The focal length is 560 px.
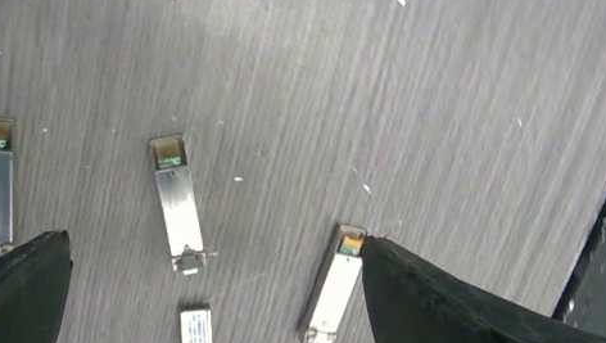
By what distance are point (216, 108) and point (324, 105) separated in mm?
44

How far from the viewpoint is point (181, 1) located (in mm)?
200

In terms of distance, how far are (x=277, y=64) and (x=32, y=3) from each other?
9.3cm

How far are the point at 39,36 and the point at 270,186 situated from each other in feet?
0.351

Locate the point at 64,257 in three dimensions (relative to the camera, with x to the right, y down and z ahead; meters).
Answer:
(-0.061, 0.022, 0.136)

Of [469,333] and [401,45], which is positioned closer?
[469,333]

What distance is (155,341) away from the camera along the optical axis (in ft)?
0.783

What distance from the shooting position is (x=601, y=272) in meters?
0.292

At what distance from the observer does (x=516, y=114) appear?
0.829 ft

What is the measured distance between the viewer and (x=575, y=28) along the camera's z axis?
248mm

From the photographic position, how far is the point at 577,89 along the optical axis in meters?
0.257

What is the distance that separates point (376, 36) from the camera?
22.5cm

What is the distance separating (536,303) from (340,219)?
0.378ft

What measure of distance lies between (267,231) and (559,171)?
0.444ft

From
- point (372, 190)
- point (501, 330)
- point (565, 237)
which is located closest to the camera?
point (501, 330)

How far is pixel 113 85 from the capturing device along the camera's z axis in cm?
20.2

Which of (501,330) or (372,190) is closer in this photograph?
(501,330)

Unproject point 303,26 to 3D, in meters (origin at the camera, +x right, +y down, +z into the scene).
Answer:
(0.000, -0.056, 0.215)

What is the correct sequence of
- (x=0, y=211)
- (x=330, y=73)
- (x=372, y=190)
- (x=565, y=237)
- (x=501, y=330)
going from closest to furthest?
(x=501, y=330) < (x=0, y=211) < (x=330, y=73) < (x=372, y=190) < (x=565, y=237)

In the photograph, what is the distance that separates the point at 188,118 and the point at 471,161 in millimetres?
125

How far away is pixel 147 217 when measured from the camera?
0.221m

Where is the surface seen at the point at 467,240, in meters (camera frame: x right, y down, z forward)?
(0.074, 0.032, 0.266)

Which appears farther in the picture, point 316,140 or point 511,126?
point 511,126
